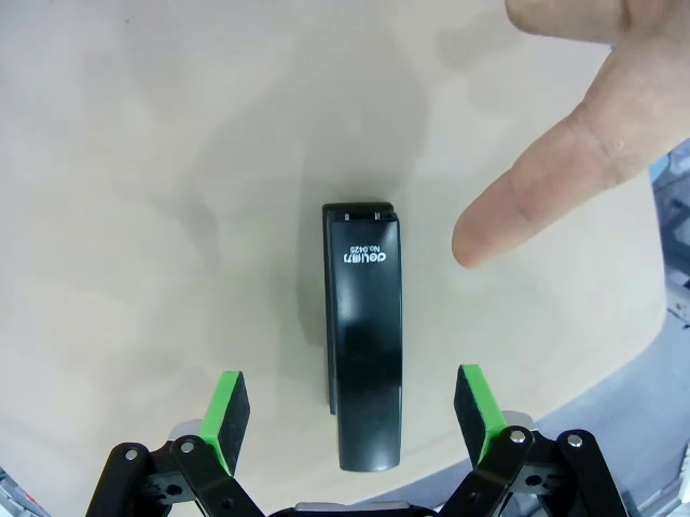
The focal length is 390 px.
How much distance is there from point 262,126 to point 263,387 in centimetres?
14.0

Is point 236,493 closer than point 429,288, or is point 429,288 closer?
point 236,493

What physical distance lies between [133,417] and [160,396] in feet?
0.106

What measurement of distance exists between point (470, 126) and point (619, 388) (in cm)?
186.9

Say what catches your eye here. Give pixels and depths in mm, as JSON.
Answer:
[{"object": "black stapler", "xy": [366, 335], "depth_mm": 151}]

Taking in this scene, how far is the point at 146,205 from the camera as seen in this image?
17.4cm

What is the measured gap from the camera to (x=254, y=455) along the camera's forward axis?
0.231m

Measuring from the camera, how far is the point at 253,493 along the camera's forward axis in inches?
9.64

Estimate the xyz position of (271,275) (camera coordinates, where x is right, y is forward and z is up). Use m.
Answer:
(-0.036, 0.190, -0.004)

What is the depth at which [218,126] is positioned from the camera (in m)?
0.164

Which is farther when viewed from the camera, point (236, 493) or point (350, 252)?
point (350, 252)

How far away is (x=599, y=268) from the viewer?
0.656 feet

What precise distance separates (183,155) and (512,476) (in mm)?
178

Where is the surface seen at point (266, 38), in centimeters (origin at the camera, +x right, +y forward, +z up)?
(-3.5, 15.2, 10.2)

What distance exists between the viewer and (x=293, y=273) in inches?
7.49

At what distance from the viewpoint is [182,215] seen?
177 millimetres

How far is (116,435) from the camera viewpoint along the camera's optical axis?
8.78 inches

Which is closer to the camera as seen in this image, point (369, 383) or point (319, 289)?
point (369, 383)
